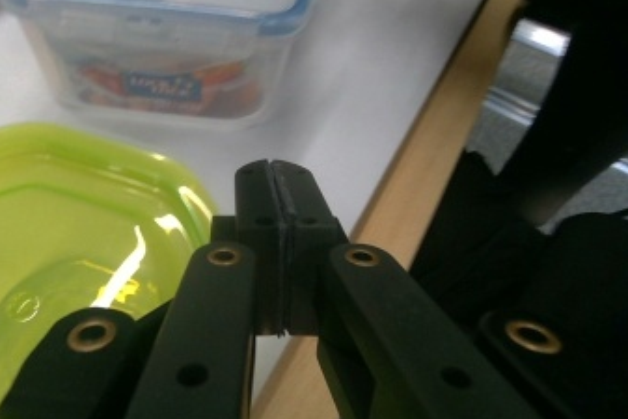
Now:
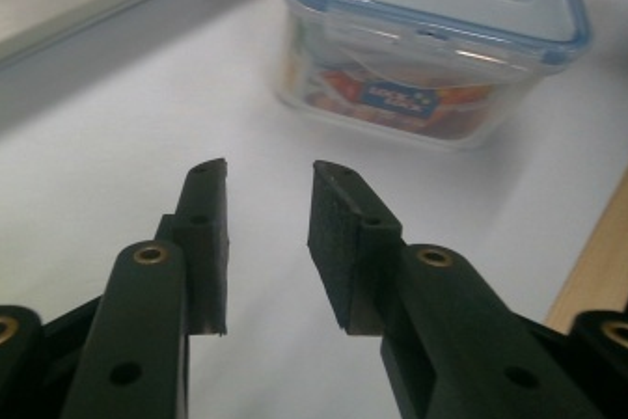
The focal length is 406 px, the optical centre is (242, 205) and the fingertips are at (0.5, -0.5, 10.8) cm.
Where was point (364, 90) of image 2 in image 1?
[126, 82]
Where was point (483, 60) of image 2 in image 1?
[207, 40]
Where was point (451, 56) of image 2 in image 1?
[174, 40]
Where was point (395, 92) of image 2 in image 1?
[156, 79]
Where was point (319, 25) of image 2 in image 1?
[39, 23]
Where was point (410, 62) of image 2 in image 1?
[144, 50]
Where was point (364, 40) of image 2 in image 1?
[85, 33]
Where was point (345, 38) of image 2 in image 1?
[69, 33]
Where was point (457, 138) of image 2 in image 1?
[241, 116]
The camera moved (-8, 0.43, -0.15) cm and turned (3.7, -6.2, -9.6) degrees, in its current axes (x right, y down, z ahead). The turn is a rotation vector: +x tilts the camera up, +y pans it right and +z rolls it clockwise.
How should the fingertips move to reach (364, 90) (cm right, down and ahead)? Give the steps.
Same point in image 1: (126, 82)
Lens distortion: small
With the camera's turn undone = (126, 82) rotated by (-3.7, 6.2, 9.6) degrees = (193, 99)
Shift in x = 193 - 364 = -171 px
Pixels from centre = 193 - 242 = -49 px
Depth = (focal length * move right - pixels from centre * move ahead) / shift = (406 * (-8) - (-49) * (-0.15)) / (-171) = (-3248 - 7.35) / (-171) = -3255.35 / (-171) = 19.0 cm
Right of the camera = (x - centre x) * depth / focal length = (364 - 242) * 19.0 / 406 = 5.7 cm
Down from the camera = (y - centre y) * depth / focal length = (90 - 205) * 19.0 / 406 = -5.4 cm
From the fingertips = (right, down, depth) - fingertips = (5.7, -5.4, 19.0) - (0.5, -0.5, 10.8) = (5.2, -4.9, 8.2) cm
Would closing now pinch that exact spot? no
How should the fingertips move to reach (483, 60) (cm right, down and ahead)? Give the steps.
Same point in image 1: (207, 40)
Lens distortion: small
With the camera's turn undone = (207, 40) rotated by (-3.7, 6.2, 9.6) degrees = (276, 70)
Shift in x = 276 - 483 = -207 px
Pixels from centre = 276 - 242 = 34 px
Depth = (focal length * move right - pixels from centre * move ahead) / shift = (406 * (-8) - 34 * (-0.15)) / (-207) = (-3248 - (-5.1)) / (-207) = -3242.9 / (-207) = 15.7 cm
Right of the camera = (x - centre x) * depth / focal length = (483 - 242) * 15.7 / 406 = 9.3 cm
Down from the camera = (y - centre y) * depth / focal length = (60 - 205) * 15.7 / 406 = -5.6 cm
From the fingertips = (right, down, depth) - fingertips = (9.3, -5.6, 15.7) - (0.5, -0.5, 10.8) = (8.8, -5.1, 4.9) cm
Would closing now pinch that exact spot? no
